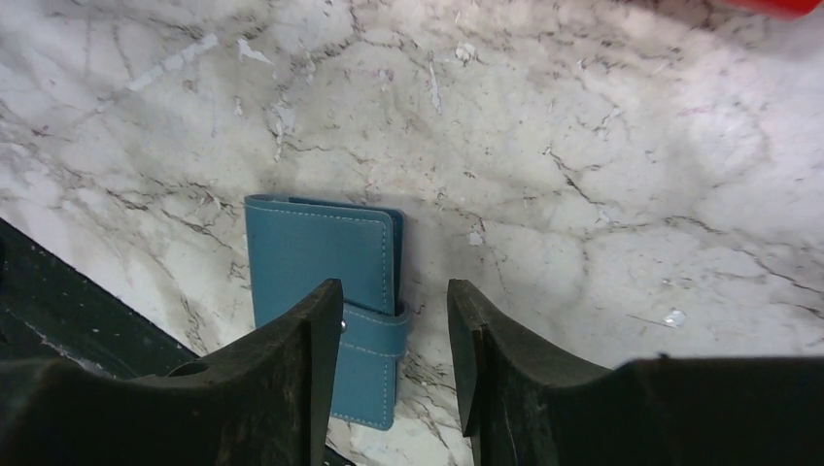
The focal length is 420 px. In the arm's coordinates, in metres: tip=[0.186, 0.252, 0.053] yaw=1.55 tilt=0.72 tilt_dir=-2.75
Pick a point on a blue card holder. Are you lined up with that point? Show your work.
Blue card holder: pixel (319, 240)
Going straight down, the gripper lands at: (429, 256)
Gap right in the image ≈ -0.043 m
Gap up in the image ≈ 0.010 m
Image right, in the arm's axes = (cos(yaw), sin(yaw)) = (cos(1.55), sin(1.55)) = (0.021, 1.000)
Image up, in the arm's axes = (-sin(yaw), cos(yaw)) = (-1.000, 0.021)
Move = gap right · image right + gap up · image up = -0.043 · (0.021, 1.000) + 0.010 · (-1.000, 0.021) = (-0.011, -0.043) m
Target = tip + move = (0.186, 0.252) + (-0.011, -0.043) = (0.175, 0.209) m
Distance to move = √((-0.011)² + (-0.043)²) = 0.044 m
Lined up (within 0.02 m)? 0.044 ≥ 0.02, so no
